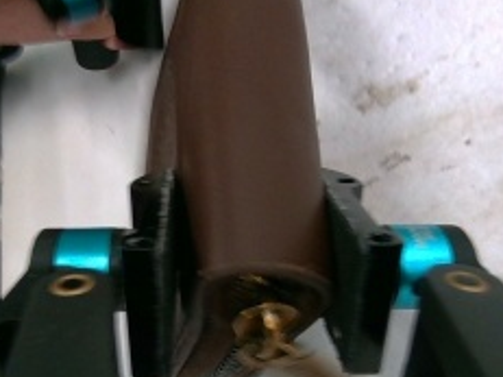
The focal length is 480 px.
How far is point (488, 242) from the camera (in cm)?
12.2
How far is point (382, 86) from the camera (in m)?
0.167
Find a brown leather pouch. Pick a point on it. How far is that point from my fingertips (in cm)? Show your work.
Where the fingertips would meet: at (241, 262), depth ≈ 11.2 cm
Brown leather pouch: at (231, 123), depth ≈ 10.3 cm
Ahead = object depth − fingertip depth = 10.3 − 11.2 = -0.9 cm
Right of the fingertips ≈ -0.3 cm
Down from the fingertips ≈ -3.1 cm
Total distance = √(ahead² + right² + down²) = √((-0.9)² + (-0.3)² + (-3.1)²) = 3.2 cm
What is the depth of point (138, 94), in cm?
24.5
